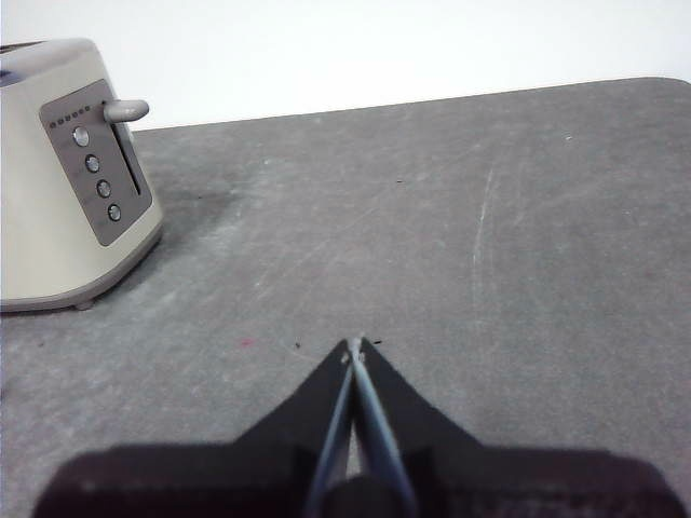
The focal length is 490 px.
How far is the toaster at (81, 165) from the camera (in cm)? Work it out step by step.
Real size: about 20.7 cm
Edges: (81, 39), (81, 308)
Size in pixels = 308 - 39 = 269 px
Depth = focal length * real size / size in pixels = 490 * 20.7 / 269 = 37.7 cm
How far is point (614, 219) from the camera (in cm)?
39.0
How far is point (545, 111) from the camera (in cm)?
62.5
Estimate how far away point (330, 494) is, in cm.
8.2
